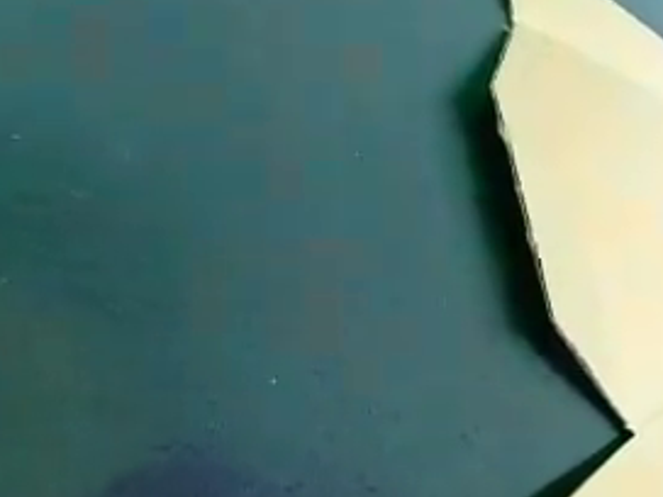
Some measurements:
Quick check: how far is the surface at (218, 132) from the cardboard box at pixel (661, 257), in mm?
158mm.
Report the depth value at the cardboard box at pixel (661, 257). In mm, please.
161mm.
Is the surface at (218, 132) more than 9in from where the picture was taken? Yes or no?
No.
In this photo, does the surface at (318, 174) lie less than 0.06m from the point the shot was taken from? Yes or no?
No.
